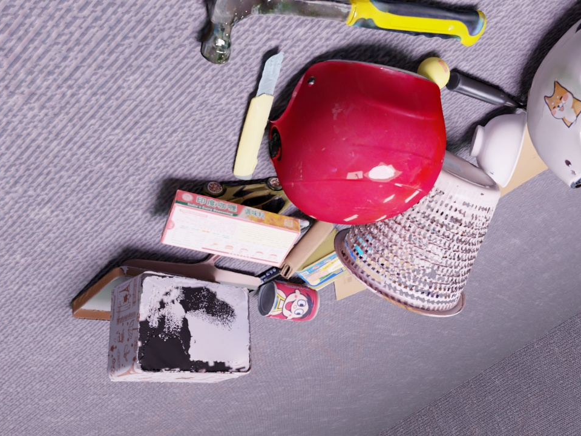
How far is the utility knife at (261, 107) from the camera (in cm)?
64.3
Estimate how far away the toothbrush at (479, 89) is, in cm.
80.0
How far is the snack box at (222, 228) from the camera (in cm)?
69.7
